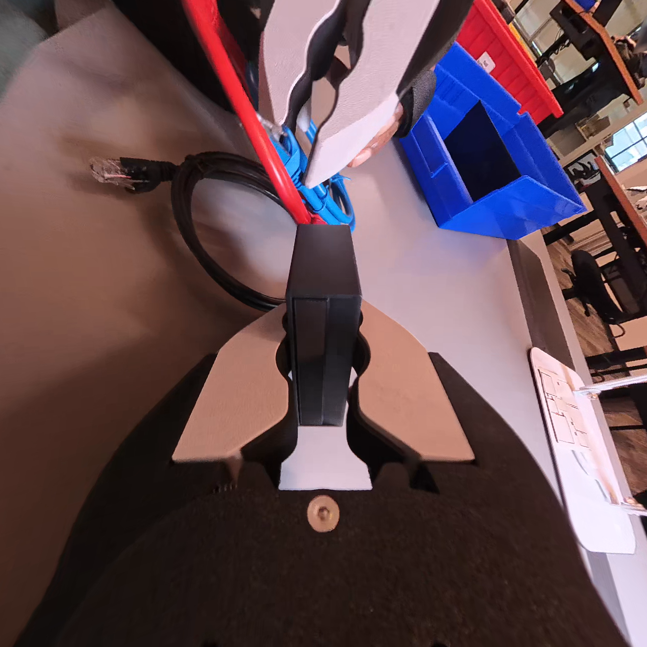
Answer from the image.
The distance from the camera to the table at x=437, y=297 is 299 millimeters.
Measured in 3D, the distance from the table at x=437, y=297 to pixel x=597, y=366 is 1980 millimeters.
Pixel x=294, y=505 is at a depth of 51 millimeters.
Looking at pixel x=577, y=497 and the switch at x=324, y=315, the camera sits closer to the switch at x=324, y=315.
